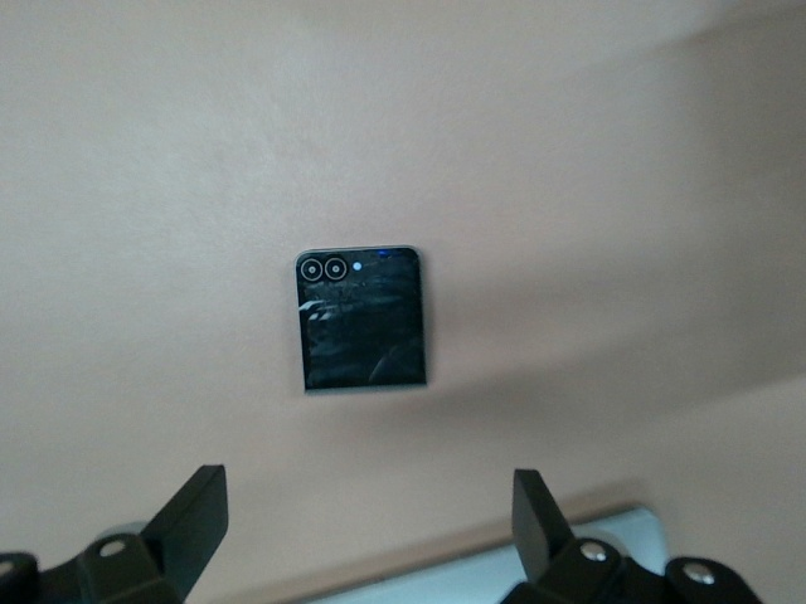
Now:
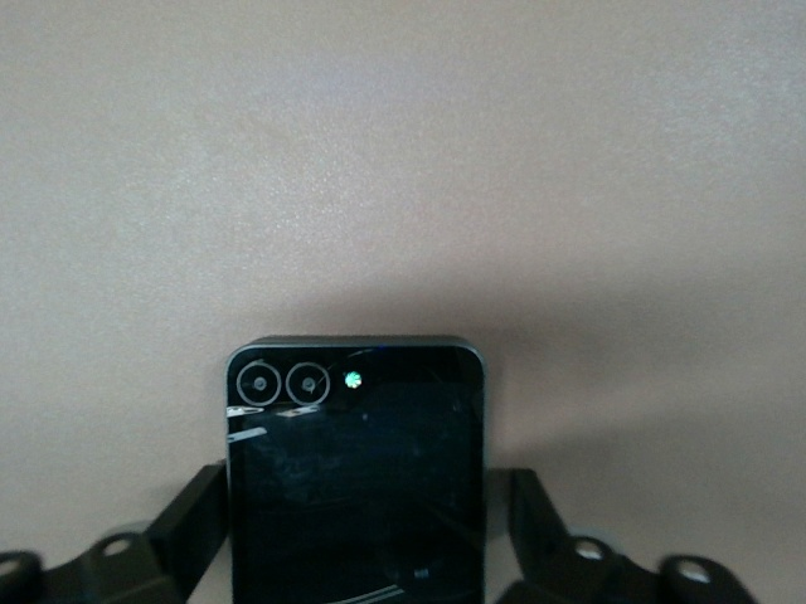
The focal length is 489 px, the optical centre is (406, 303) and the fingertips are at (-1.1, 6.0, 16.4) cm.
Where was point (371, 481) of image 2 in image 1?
[368, 315]
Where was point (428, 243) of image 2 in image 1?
[391, 198]
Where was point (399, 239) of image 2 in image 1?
[376, 197]
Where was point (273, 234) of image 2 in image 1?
[312, 197]
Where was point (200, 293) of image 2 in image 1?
[275, 229]
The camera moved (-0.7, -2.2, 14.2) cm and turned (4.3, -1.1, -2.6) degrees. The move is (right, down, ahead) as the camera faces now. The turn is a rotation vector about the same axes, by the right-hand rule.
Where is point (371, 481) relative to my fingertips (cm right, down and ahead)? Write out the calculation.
Same point in image 1: (368, 315)
Lens distortion: small
Corrected for the turn = (368, 315) rotated by (-4.3, 1.1, 2.6) degrees = (376, 350)
Parallax in y = 350 - 481 = -131 px
Pixels from centre = 350 - 303 = 47 px
Depth = (focal length · move down - pixels from centre · move ahead) / parallax = (489 · (-2.2) - 47 · 14.2) / (-131) = (-1075.8 - 667.4) / (-131) = -1743.2 / (-131) = 13.3 cm
Right of the camera = (x - centre x) · depth / focal length = (371 - 406) · 13.3 / 489 = -1.0 cm
Down from the camera = (y - centre y) · depth / focal length = (481 - 303) · 13.3 / 489 = 4.8 cm
From the fingertips = (right, down, depth) - fingertips = (-1.0, 4.8, 13.3) - (-1.1, 6.0, 16.4) = (0.1, -1.2, -3.1) cm
Is that point where the fingertips would close? maybe
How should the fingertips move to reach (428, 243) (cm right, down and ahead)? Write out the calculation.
Same point in image 1: (391, 198)
Lens distortion: small, but the point shifts too little to triangulate reliably
Depth by eye ≈ 14.4 cm
Right of the camera = (x - centre x) · depth / focal length = (428 - 406) · 14.4 / 489 = 0.6 cm
Down from the camera = (y - centre y) · depth / focal length = (243 - 303) · 14.4 / 489 = -1.8 cm
From the fingertips = (right, down, depth) - fingertips = (0.6, -1.8, 14.4) - (-1.1, 6.0, 16.4) = (1.7, -7.8, -2.0) cm
Is that point where the fingertips would close? no
